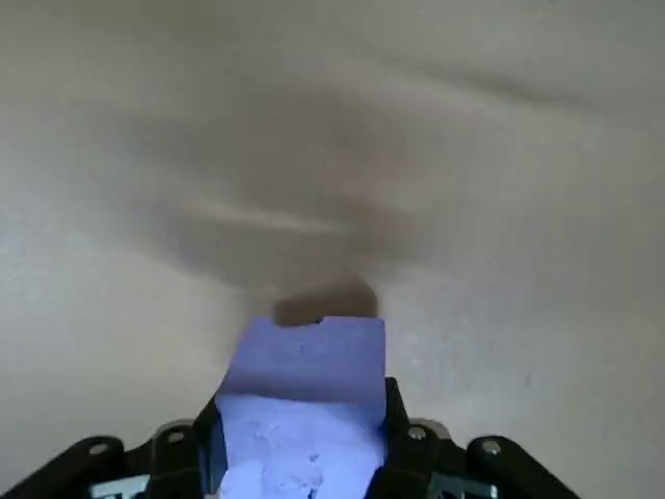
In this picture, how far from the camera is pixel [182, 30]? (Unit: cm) Roughly 15.7 centimeters.
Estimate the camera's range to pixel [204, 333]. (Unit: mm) The camera is 190 millimeters from pixel [204, 333].
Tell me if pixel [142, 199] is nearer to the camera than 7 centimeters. No
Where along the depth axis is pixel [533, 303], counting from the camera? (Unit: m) Roughly 0.181 meters from the viewpoint.
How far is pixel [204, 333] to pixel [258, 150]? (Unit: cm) 8.9 centimeters or so.
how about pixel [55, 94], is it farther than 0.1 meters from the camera Yes
